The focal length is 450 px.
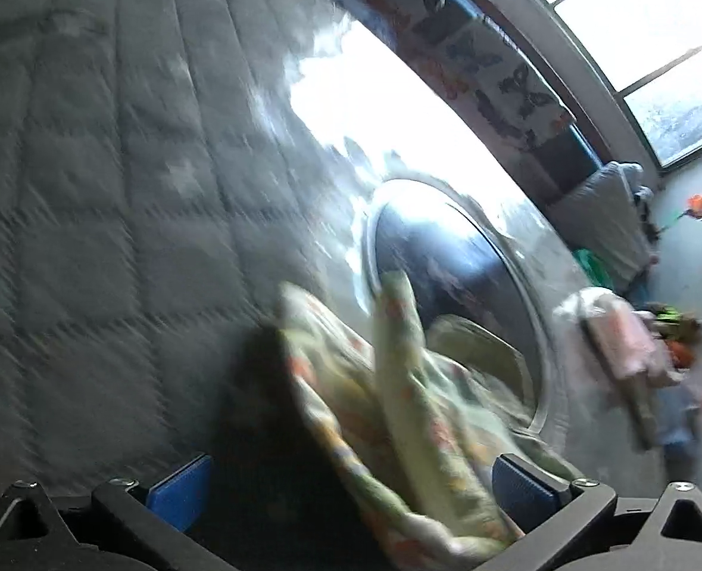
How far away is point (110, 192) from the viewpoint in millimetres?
177

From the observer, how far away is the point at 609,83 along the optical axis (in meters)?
2.229

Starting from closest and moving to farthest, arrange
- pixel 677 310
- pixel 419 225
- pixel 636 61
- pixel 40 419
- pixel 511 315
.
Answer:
pixel 40 419, pixel 419 225, pixel 511 315, pixel 677 310, pixel 636 61

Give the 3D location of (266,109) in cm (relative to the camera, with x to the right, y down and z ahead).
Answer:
(-5.8, -12.3, 28.6)

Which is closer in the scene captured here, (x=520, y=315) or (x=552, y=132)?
(x=520, y=315)

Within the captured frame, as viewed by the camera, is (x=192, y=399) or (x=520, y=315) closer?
(x=192, y=399)

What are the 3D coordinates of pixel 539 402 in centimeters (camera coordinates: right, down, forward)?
(17.0, 10.1, 36.2)

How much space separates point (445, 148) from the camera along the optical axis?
48.6 cm

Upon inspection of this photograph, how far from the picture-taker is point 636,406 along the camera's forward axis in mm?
575

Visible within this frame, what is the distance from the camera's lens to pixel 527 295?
0.450 meters

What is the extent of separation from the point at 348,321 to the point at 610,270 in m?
2.088

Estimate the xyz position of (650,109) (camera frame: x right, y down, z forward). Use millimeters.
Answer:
(1934, -1243, 2254)

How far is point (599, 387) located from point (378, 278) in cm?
40.0

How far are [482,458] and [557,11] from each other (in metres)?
2.805

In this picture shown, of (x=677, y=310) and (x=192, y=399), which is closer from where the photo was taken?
(x=192, y=399)

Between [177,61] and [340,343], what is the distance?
213mm

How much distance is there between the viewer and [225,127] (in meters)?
0.250

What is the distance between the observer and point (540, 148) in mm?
1825

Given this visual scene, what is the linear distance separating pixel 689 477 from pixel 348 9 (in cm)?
227.5

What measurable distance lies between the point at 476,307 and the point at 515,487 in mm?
258

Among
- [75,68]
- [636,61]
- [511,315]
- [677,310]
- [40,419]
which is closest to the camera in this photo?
[40,419]

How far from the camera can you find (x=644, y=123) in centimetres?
232.9

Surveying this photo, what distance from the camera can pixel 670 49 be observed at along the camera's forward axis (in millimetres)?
1938
